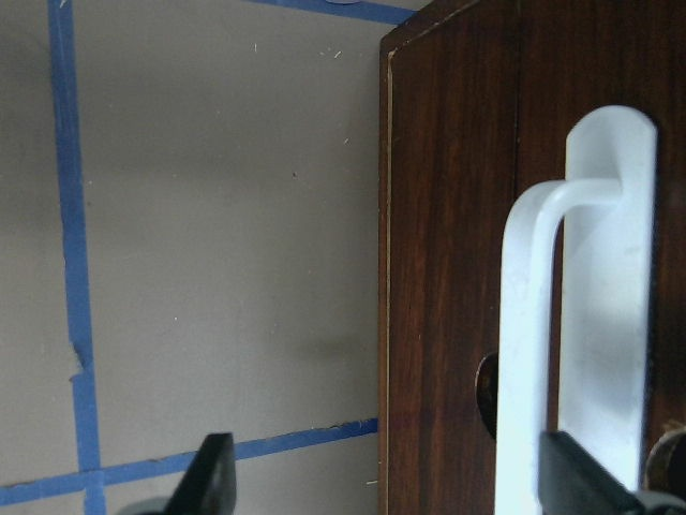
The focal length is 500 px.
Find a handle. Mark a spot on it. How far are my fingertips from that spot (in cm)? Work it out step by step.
Where the fingertips would meet: at (382, 438), depth ≈ 16.0 cm
Handle: at (611, 145), depth ≈ 14.4 cm
Forward = object depth - fingertip depth = 14.4 - 16.0 = -1.6 cm
Right of the fingertips ≈ 6.5 cm
Down from the fingertips ≈ -9.1 cm
Straight-line distance = √(forward² + right² + down²) = √((-1.6)² + 6.5² + (-9.1)²) = 11.3 cm
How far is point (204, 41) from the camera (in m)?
0.249
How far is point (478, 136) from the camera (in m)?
0.209
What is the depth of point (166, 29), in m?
0.242
